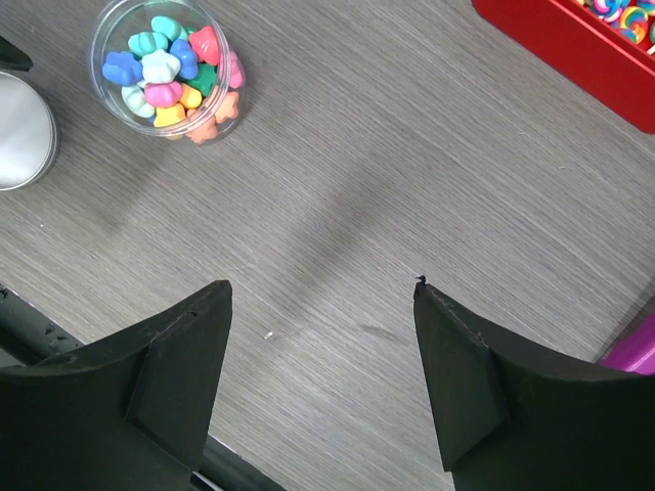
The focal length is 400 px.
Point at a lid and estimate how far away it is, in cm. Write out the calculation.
Pixel: (28, 137)
Edges: (28, 85), (28, 182)
Size in pixels = 182 - 85 = 97 px
Physical size ≈ 7.1 cm
Depth = focal length * physical size / size in pixels = 400 * 7.1 / 97 = 29.3 cm
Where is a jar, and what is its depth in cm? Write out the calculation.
Pixel: (178, 122)
Edges: (90, 72), (243, 72)
Size in pixels = 243 - 90 = 153 px
Physical size ≈ 9.2 cm
Depth = focal length * physical size / size in pixels = 400 * 9.2 / 153 = 24.1 cm
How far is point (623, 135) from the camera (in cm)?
28.9
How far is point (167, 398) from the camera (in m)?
0.090
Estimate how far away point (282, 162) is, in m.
0.296
